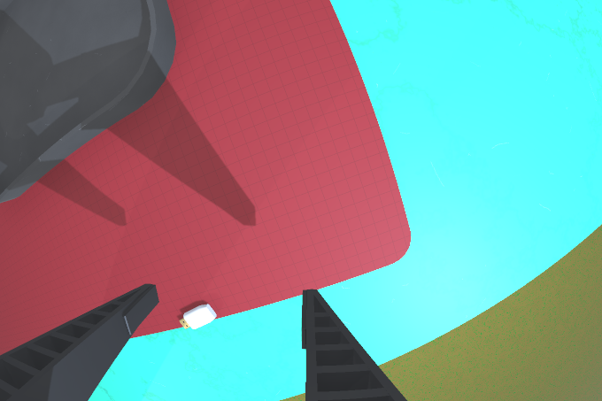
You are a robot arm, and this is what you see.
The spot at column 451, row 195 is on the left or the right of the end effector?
In this image, the spot at column 451, row 195 sits on the gripper's right.

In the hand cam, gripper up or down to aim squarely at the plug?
The gripper, to aim squarely at the plug, must move in the image down.

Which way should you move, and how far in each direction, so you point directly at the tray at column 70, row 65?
Along its own axes, the gripper should go toward the tray by 133 millimetres left and 144 millimetres up.

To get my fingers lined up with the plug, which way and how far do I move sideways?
Centering the tool tip on the plug calls for a sideways translation of 36 millimetres left.

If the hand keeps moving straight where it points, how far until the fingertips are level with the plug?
The approach-axis offset between the TCP and the plug is 43 millimetres.

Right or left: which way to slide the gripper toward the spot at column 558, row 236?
Horizontally, the spot at column 558, row 236 is offset from the gripper to the right.

